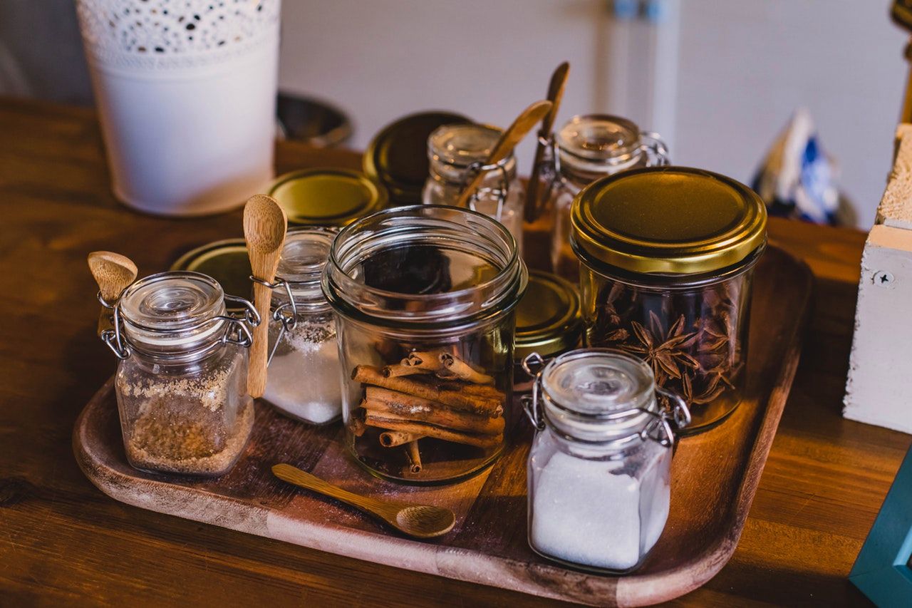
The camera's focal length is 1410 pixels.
distance from camera to the jar of white sugar at (x=598, y=458)? (Unit: centimeters)

57.7 centimeters

Is the glass jar at (x=424, y=340) small enough across to fit a 5 centimeters opening? (yes/no)

No

What size is the jar of star anise at (x=671, y=276) along its longest edge? (Unit: centimeters)

12.0 centimeters

